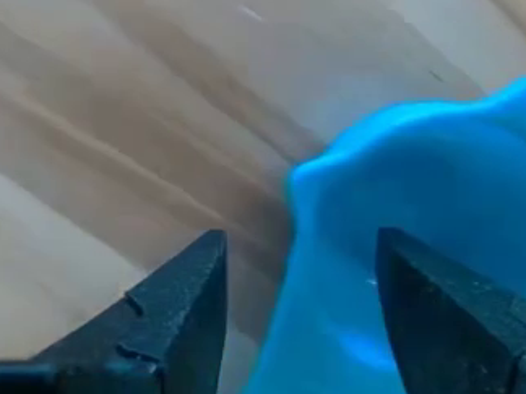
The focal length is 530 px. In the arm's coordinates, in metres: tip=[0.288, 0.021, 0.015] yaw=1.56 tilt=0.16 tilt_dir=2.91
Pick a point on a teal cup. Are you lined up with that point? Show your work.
Teal cup: pixel (469, 200)
Spot straight below the gripper: (309, 250)
Offset right in the picture: about 0.032 m
Offset up in the picture: about 0.011 m
Picture right, in the arm's axes = (cos(yaw), sin(yaw)) = (cos(1.56), sin(1.56)) = (0.011, 1.000)
Picture up, in the arm's axes = (-sin(yaw), cos(yaw)) = (-1.000, 0.011)
Move = offset right * picture right + offset up * picture up = 0.032 * (0.011, 1.000) + 0.011 * (-1.000, 0.011) = (-0.011, 0.032) m
Target = tip + move = (0.288, 0.021) + (-0.011, 0.032) = (0.277, 0.053) m
Length of the move = sqrt((-0.011)^2 + 0.032^2) = 0.034 m
Lined up (within 0.02 m)? 0.034 >= 0.02, so no
